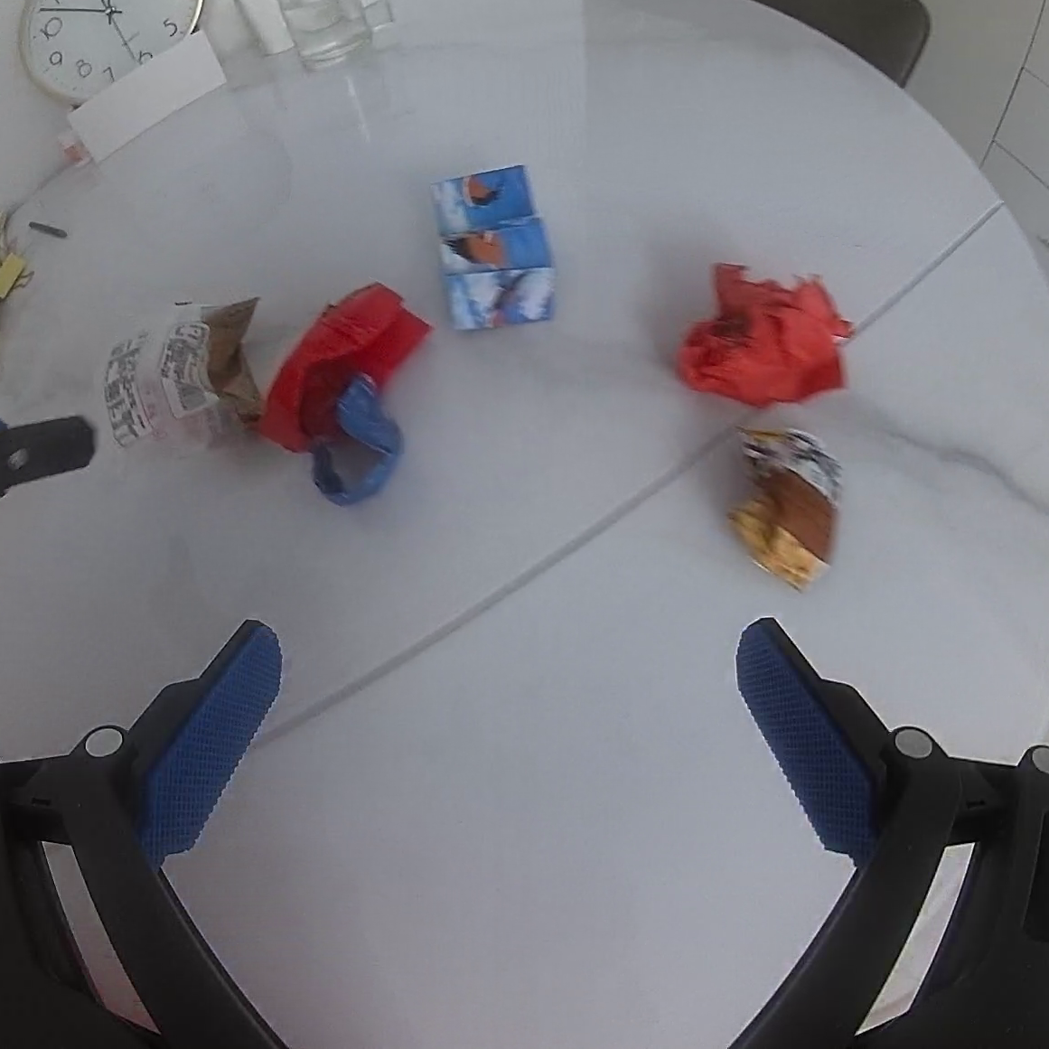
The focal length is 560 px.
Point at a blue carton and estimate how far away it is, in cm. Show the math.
Location: (496, 259)
Opposite edges: (441, 260), (547, 240)
Span in the image = √((547 − 441)² + (260 − 240)²) = 108 px
Real span ≈ 4.9 cm
Distance from the camera = focal length × real span / span in the image = 560 × 4.9 / 108 = 25.4 cm
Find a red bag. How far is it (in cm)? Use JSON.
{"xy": [772, 345], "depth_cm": 21.6}
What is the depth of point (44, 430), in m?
0.135
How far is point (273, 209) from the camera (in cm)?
34.3
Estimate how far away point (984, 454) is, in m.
0.210
